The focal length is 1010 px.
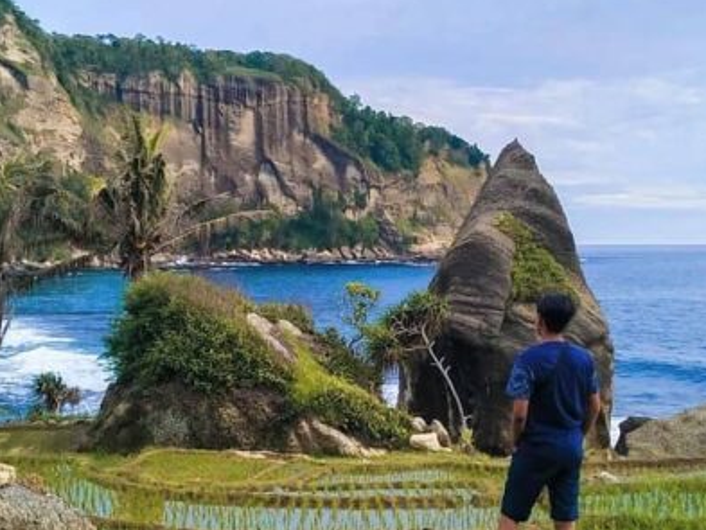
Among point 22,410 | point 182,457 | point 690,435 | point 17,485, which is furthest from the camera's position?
point 22,410

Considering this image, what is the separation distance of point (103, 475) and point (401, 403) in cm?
1514

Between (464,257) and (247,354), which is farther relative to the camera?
(464,257)

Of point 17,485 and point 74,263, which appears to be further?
point 74,263

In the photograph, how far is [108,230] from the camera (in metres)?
27.9

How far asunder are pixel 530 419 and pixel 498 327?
21.7 m

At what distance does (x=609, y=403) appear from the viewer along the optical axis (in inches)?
1279

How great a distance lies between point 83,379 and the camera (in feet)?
158

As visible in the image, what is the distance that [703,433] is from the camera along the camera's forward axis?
27.5m

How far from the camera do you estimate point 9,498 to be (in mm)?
9273

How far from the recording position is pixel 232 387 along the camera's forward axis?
21.0m

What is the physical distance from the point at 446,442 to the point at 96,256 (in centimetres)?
1116

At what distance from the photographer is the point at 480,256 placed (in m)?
29.3

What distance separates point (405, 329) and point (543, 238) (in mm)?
6804

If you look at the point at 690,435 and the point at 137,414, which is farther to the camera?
the point at 690,435

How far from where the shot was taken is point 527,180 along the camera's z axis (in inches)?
1335

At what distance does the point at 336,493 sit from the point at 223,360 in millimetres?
6059

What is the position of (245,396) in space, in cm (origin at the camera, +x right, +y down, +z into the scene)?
(-224, 273, 2107)

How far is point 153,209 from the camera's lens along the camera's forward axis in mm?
27412

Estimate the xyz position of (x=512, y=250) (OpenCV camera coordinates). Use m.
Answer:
(4.86, -0.44, 30.45)

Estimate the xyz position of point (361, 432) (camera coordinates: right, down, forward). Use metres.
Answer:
(0.21, 3.72, 22.49)

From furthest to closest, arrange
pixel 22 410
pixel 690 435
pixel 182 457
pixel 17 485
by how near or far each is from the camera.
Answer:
pixel 22 410 > pixel 690 435 > pixel 182 457 > pixel 17 485

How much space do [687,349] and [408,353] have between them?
48554 millimetres
